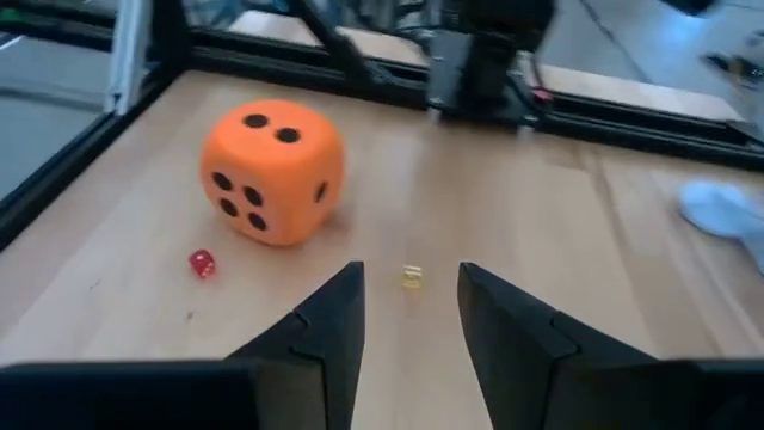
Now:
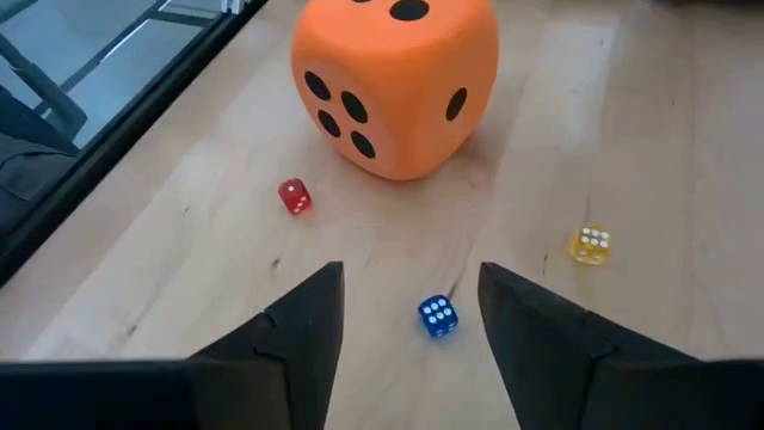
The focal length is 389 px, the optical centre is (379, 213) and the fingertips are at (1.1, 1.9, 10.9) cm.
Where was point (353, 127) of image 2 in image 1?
[251, 209]
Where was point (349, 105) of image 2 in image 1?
[249, 195]
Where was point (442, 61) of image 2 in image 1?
[311, 167]
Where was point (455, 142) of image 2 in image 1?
[320, 217]
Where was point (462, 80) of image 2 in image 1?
[323, 178]
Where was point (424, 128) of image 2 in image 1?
[301, 209]
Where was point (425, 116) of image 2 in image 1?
[302, 201]
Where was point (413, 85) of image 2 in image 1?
[294, 182]
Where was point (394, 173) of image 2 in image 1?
[281, 240]
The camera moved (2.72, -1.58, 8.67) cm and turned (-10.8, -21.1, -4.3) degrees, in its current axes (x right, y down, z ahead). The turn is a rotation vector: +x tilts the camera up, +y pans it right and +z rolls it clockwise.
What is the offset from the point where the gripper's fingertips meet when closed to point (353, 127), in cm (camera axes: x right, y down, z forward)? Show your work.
Same point in image 1: (251, 209)
Lens distortion: small
Corrected for the turn = (251, 209) rotated by (10.8, 21.1, 4.3) degrees = (401, 132)
Parallax in x = 401 - 353 = 48 px
Pixels from centre = 401 - 379 = 22 px
Depth = (focal length · move right - pixels from centre · move ahead) / parallax = (389 · 2.72 - 22 · 8.67) / 48 = (1058.08 - 190.74) / 48 = 867.34 / 48 = 18.1 cm
Right of the camera = (x - centre x) · depth / focal length = (353 - 379) · 18.1 / 389 = -1.2 cm
Down from the camera = (y - centre y) · depth / focal length = (127 - 213) · 18.1 / 389 = -4.0 cm
Offset = (right, down, depth) - fingertips = (-1.2, -4.0, 18.1) - (1.1, 1.9, 10.9) = (-2.3, -5.9, 7.2) cm
Between the fingers? no
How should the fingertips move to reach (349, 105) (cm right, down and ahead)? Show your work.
Same point in image 1: (249, 195)
Lens distortion: small
Corrected for the turn = (249, 195) rotated by (10.8, 21.1, 4.3) degrees = (400, 118)
Parallax in x = 400 - 349 = 51 px
Pixels from centre = 400 - 379 = 21 px
Depth = (focal length · move right - pixels from centre · move ahead) / parallax = (389 · 2.72 - 21 · 8.67) / 51 = (1058.08 - 182.07) / 51 = 876.01 / 51 = 17.2 cm
Right of the camera = (x - centre x) · depth / focal length = (349 - 379) · 17.2 / 389 = -1.3 cm
Down from the camera = (y - centre y) · depth / focal length = (105 - 213) · 17.2 / 389 = -4.8 cm
Offset = (right, down, depth) - fingertips = (-1.3, -4.8, 17.2) - (1.1, 1.9, 10.9) = (-2.4, -6.7, 6.3) cm
Between the fingers? no
